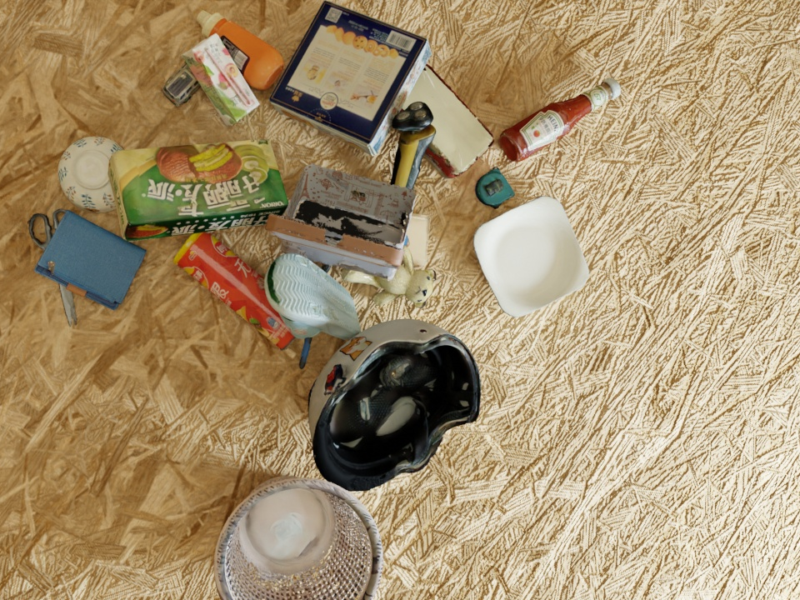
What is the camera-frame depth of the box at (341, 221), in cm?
106.5
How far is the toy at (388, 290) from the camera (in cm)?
117.3
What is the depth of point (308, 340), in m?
1.19
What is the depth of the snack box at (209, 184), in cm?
110.1
